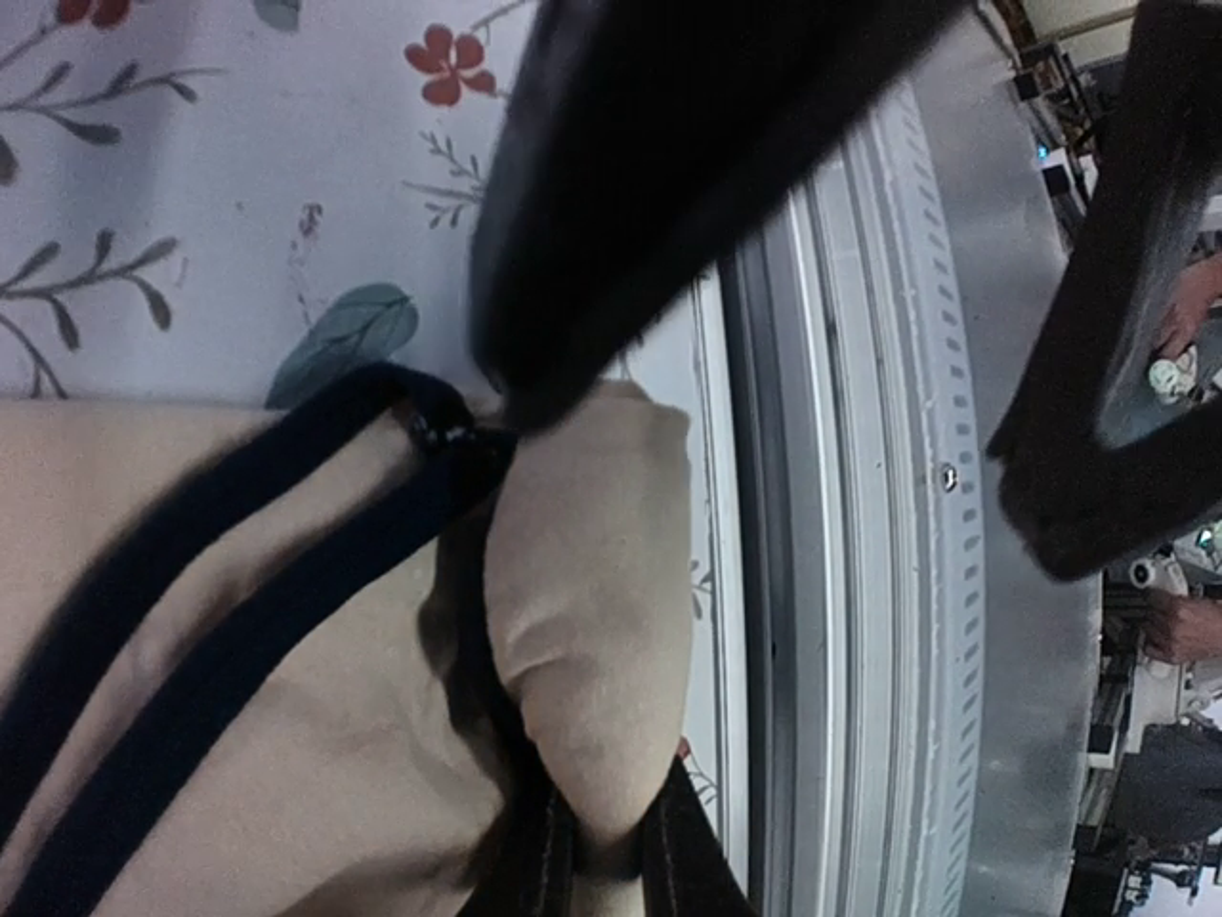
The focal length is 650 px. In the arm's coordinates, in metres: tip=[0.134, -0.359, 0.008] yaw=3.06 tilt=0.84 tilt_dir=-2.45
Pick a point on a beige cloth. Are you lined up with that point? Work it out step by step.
Beige cloth: at (340, 801)
Spot straight below the gripper: (563, 757)
Gap right in the image: about -0.043 m
Gap up in the image: about 0.007 m, after correcting for the viewing angle (in raw pixels, the point is below the landing spot)
Image right, in the arm's axes = (cos(yaw), sin(yaw)) = (cos(3.06), sin(3.06)) = (-0.997, 0.082)
Image up, in the arm's axes = (-sin(yaw), cos(yaw)) = (-0.082, -0.997)
Move = gap right * image right + gap up * image up = -0.043 * (-0.997, 0.082) + 0.007 * (-0.082, -0.997) = (0.042, -0.011) m
Goal = tip + move = (0.134, -0.359) + (0.042, -0.011) = (0.176, -0.370) m
Distance to move = sqrt(0.042^2 + (-0.011)^2) = 0.043 m
Lined up (within 0.02 m)? 0.043 >= 0.02, so no
